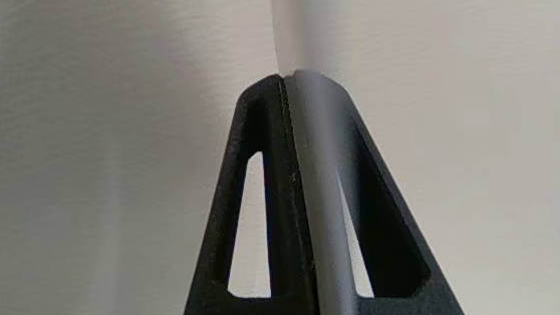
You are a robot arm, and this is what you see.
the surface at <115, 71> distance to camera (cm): 17.3
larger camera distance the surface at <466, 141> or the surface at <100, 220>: surface at <466, 141>
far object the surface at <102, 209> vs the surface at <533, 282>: surface at <533, 282>
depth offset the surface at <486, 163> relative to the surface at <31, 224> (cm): 14.8
